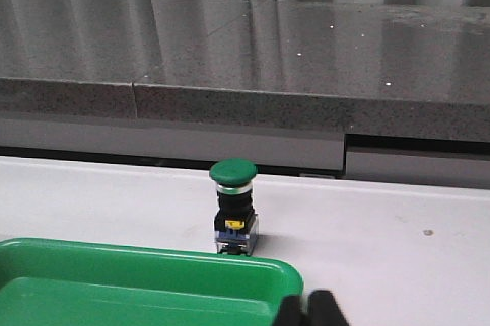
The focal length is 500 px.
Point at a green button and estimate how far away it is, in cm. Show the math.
Position in the image: (234, 171)
Edge pixels: (210, 172), (256, 172)
Size in the image = 256 - 210 = 46 px
Physical size ~ 3.6 cm
Depth = focal length * physical size / size in the image = 500 * 3.6 / 46 = 39.1 cm
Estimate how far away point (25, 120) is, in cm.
56.7
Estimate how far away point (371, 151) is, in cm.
53.9
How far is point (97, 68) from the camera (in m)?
0.572
